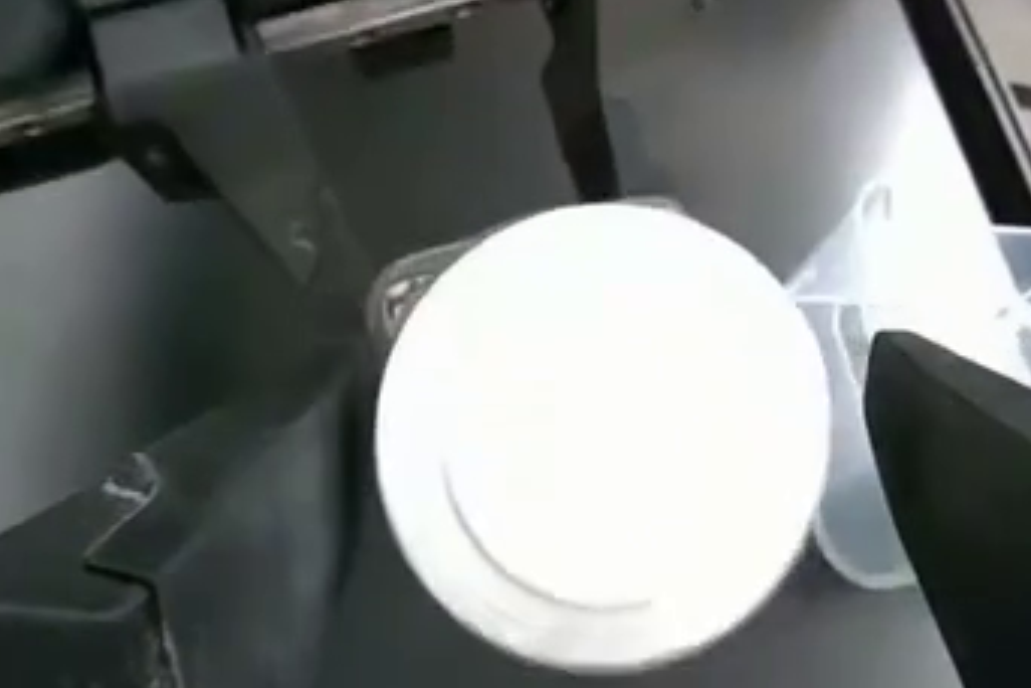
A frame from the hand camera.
Edge to edge, how wide is the white lid @ [601, 430], in centimeters? Just the number.
4.2
The white lid @ [601, 430] — depth, in centimeters? Just the number.
8.9
